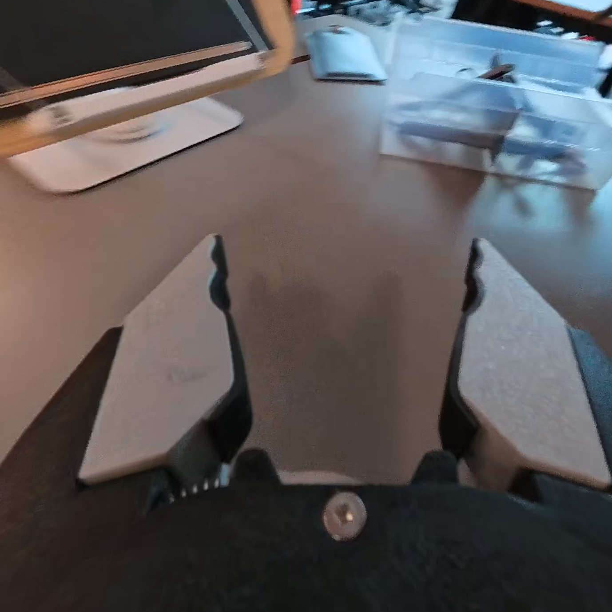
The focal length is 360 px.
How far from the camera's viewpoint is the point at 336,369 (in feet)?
0.815

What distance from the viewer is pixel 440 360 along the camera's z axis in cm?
25.0

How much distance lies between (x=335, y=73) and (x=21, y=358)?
0.535 m

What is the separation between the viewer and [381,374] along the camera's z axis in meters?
0.245

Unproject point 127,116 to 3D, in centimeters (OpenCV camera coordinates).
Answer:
(-14.3, -15.7, 29.6)

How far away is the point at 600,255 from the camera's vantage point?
0.309 m

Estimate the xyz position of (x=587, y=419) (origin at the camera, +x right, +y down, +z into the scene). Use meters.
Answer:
(0.053, 0.021, 0.063)

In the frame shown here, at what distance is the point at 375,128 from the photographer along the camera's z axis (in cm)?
44.3

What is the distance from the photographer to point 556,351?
0.248 feet

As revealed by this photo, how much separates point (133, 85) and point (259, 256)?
17.1 cm

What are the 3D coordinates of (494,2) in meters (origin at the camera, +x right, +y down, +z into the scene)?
(0.900, -1.441, 1.442)

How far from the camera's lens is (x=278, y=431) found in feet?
0.742

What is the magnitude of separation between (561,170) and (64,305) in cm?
49.2

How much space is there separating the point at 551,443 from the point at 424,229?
0.297 m

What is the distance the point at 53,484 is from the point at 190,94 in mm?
339

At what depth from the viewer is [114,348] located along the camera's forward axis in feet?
0.291

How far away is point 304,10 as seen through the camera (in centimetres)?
300.7
